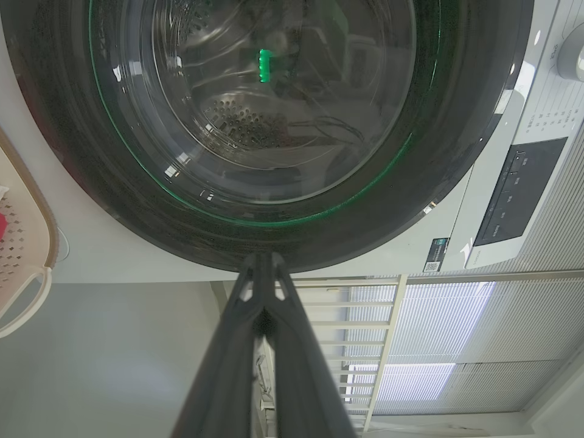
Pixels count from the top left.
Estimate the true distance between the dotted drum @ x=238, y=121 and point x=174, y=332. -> They're about 1.03 m apart.
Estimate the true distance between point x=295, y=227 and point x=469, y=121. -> They're about 0.22 m apart.
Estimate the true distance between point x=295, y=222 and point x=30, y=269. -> They're about 0.39 m apart.
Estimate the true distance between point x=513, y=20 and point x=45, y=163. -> They're about 0.55 m apart.
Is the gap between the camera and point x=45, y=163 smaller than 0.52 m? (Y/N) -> Y
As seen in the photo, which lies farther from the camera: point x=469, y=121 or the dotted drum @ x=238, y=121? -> The dotted drum @ x=238, y=121 is more distant.
